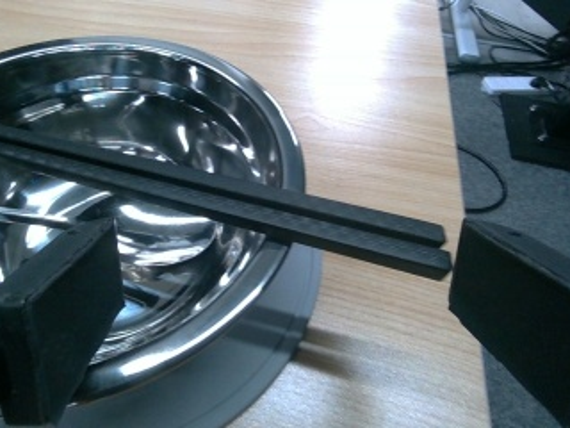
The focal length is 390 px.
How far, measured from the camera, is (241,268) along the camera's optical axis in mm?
99

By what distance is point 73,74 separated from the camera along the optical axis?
147mm

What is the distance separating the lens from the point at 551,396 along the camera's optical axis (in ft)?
0.237

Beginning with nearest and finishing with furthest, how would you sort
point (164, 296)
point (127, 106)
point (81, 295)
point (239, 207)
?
point (81, 295), point (239, 207), point (164, 296), point (127, 106)

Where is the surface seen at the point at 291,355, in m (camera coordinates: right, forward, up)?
(0.002, 0.132, -0.048)

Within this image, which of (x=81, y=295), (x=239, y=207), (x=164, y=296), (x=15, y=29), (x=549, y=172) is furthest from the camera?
(x=549, y=172)

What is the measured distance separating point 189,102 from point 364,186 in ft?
0.288

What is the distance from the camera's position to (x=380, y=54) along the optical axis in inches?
10.11

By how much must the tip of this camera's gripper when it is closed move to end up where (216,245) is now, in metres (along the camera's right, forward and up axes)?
(-0.024, 0.027, -0.005)

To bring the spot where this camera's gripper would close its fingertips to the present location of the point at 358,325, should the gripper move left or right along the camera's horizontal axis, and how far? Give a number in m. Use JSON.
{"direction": "right", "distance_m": 0.028}

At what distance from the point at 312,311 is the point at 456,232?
0.078 metres

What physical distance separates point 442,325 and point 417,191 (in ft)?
0.215

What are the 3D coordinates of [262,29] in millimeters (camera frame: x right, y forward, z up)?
(-16, 262, 125)

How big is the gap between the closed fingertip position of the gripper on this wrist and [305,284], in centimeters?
4.1

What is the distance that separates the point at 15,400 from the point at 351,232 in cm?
7.0

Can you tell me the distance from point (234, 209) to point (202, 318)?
0.086 feet

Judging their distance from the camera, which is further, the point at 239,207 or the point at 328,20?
the point at 328,20

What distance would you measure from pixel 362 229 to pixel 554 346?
0.039m

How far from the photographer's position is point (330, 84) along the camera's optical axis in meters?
0.232

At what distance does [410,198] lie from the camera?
0.605ft

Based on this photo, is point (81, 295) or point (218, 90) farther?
point (218, 90)

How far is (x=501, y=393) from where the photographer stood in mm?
783

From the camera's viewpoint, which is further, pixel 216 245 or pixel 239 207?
pixel 216 245

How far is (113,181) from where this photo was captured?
9.2 cm

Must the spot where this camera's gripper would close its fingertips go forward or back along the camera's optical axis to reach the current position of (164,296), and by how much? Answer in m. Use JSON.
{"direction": "forward", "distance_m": 0.020}

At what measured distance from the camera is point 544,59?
5.056 feet

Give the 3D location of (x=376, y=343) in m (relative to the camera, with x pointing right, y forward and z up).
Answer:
(0.032, 0.140, -0.046)
